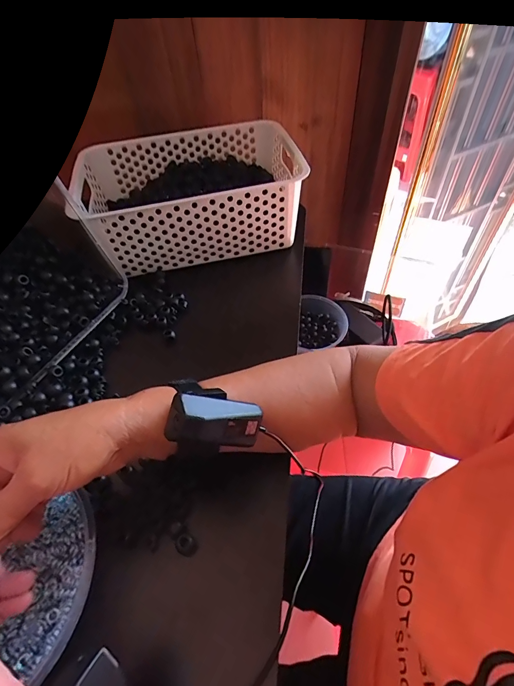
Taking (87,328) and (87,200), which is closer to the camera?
(87,328)

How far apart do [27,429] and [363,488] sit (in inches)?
16.81

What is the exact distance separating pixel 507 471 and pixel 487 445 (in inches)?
0.67

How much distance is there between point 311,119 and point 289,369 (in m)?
0.51

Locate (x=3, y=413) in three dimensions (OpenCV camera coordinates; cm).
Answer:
(-25.6, 7.1, 36.5)

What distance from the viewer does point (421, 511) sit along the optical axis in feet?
0.84

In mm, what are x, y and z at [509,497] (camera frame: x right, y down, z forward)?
(137, 83, 195)

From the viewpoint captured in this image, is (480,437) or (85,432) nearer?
(480,437)

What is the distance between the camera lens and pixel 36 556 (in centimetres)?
28.5

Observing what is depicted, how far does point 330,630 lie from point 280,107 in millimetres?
772

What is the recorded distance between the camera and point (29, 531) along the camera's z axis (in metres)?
0.26

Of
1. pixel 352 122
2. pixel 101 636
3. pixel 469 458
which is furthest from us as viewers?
pixel 352 122

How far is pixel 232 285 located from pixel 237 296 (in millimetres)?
22

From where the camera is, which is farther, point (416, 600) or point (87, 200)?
point (87, 200)

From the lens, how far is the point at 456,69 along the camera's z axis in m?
0.48

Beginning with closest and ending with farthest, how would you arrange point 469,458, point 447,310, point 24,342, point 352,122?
point 469,458
point 24,342
point 352,122
point 447,310

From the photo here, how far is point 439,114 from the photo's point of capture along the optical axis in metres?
0.59

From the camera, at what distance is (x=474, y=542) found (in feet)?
0.68

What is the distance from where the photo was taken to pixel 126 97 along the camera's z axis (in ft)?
1.84

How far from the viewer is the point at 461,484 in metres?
0.22

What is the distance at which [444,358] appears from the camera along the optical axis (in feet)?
0.82

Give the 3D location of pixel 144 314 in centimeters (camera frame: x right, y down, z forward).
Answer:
(-14.5, -3.7, 46.5)

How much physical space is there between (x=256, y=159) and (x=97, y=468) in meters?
0.53
